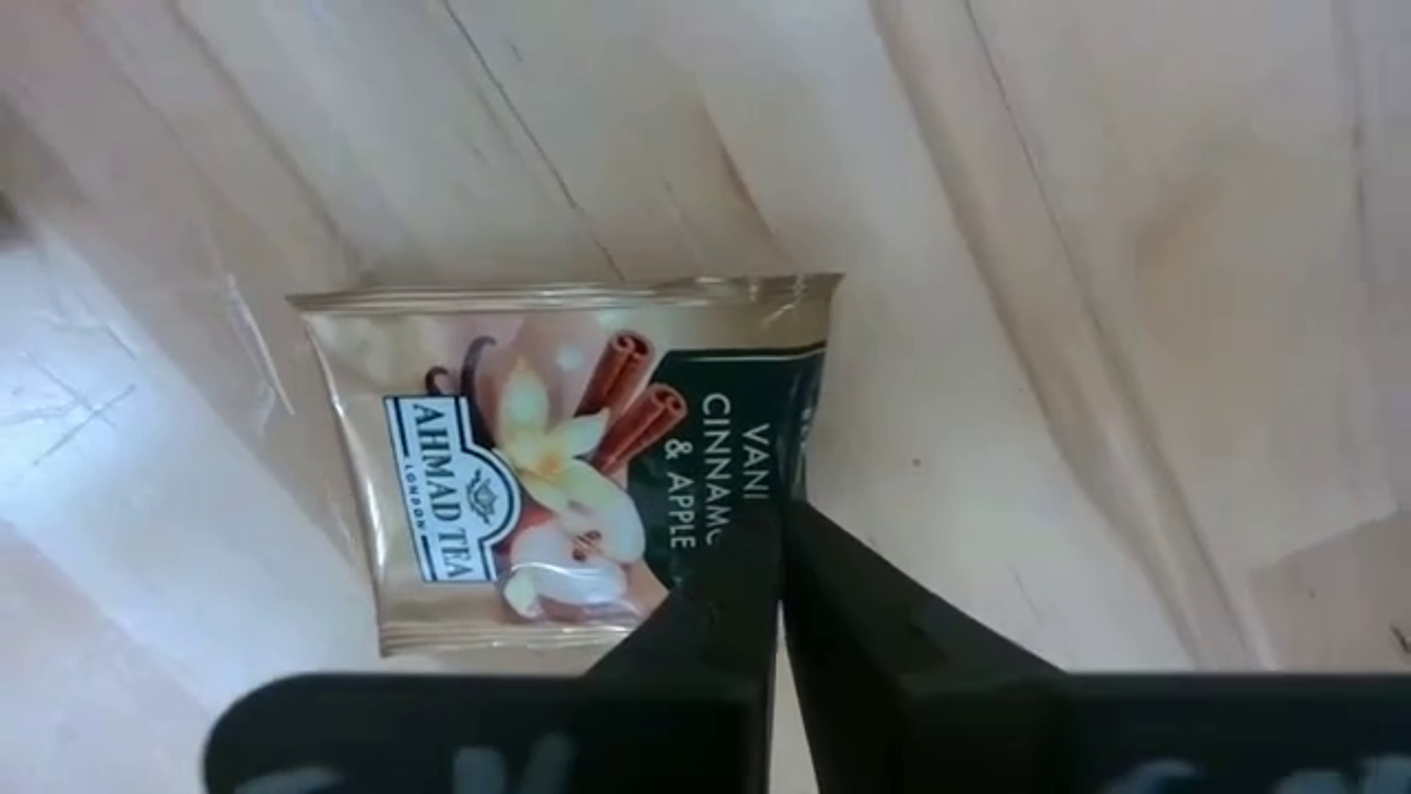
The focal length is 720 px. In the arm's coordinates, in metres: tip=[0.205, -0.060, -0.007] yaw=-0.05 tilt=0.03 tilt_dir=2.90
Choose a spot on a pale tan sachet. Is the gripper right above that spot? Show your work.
Pale tan sachet: pixel (552, 477)
Going straight down, the gripper lands at: (773, 502)
Offset right in the image ≈ -0.033 m
Offset up in the image ≈ 0.008 m
Image right, in the arm's axes = (cos(yaw), sin(yaw)) = (cos(-0.05), sin(-0.05)) = (0.999, -0.050)
Image up, in the arm's axes = (-sin(yaw), cos(yaw)) = (0.050, 0.999)
Move = offset right × image right + offset up × image up = -0.033 × (0.999, -0.050) + 0.008 × (0.050, 0.999) = (-0.033, 0.010) m
New position = tip + move = (0.205, -0.060) + (-0.033, 0.010) = (0.172, -0.050) m
Distance to move = √((-0.033)² + 0.010²) = 0.034 m
Lined up (within 0.02 m)? 0.034 ≥ 0.02, so no
